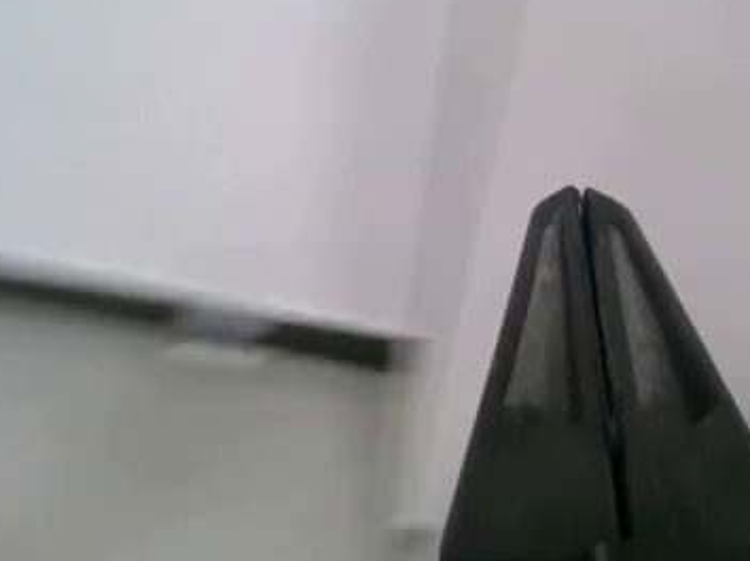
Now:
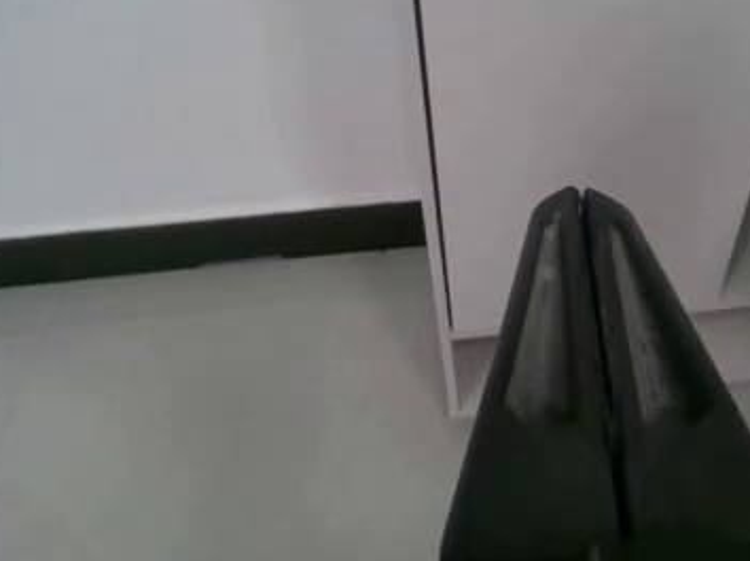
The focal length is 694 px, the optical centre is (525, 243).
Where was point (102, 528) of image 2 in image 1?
out of view
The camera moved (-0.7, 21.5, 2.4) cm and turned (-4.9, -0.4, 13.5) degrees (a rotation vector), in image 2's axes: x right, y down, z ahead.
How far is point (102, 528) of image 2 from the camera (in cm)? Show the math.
Match in image 1: out of view, so can't triangulate
Depth ≈ 43.3 cm
